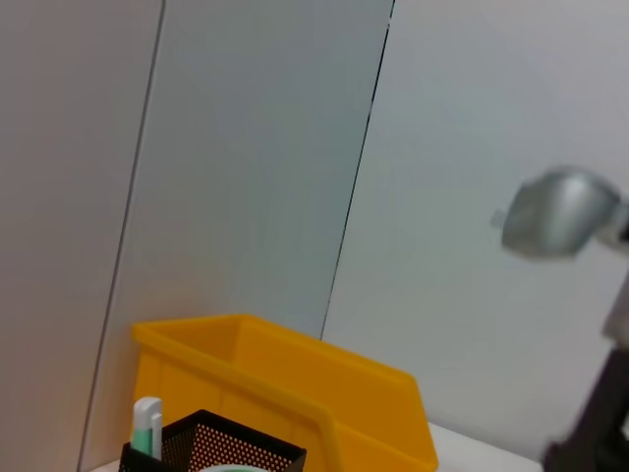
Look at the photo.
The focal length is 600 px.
**Question:** What's the z-distance of point (396,122) from the camera? Report lengths in meters. Reply in plain English.
**Answer:** Point (396,122) lies at roughly 0.782 metres from the camera.

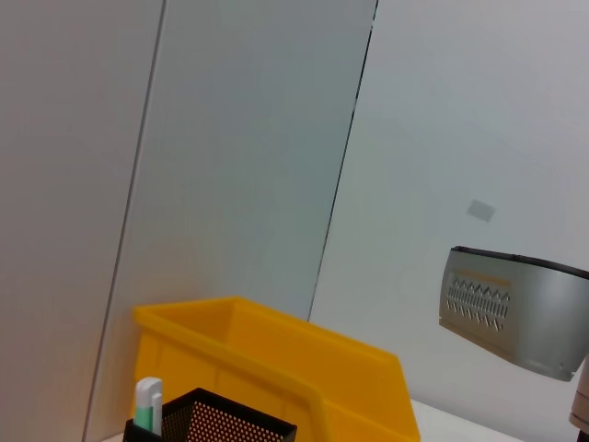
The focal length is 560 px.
**Question:** What's the z-distance of point (246,308) from the camera? Report lengths in meters. Reply in plain English.
**Answer:** Point (246,308) lies at roughly 0.569 metres from the camera.

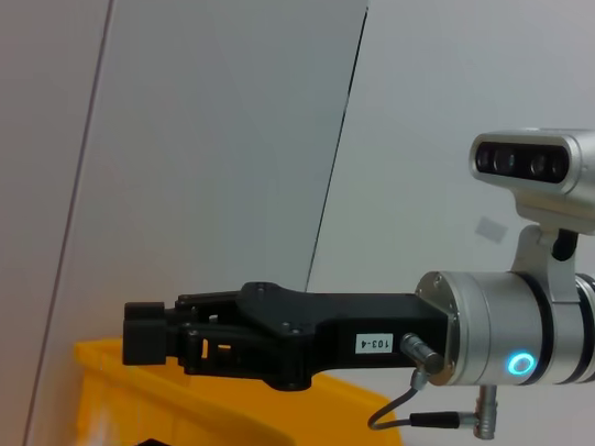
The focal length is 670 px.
**Question:** What's the z-distance of point (406,95) from the camera? Report lengths in meters. Reply in plain English.
**Answer:** Point (406,95) lies at roughly 0.781 metres from the camera.

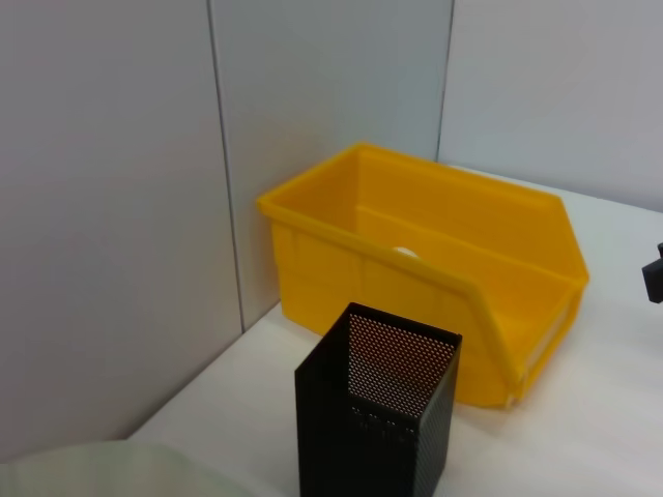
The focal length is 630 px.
**Question:** What's the z-distance of point (186,122) from the camera? Report lengths in meters. Reply in plain English.
**Answer:** Point (186,122) lies at roughly 0.404 metres from the camera.

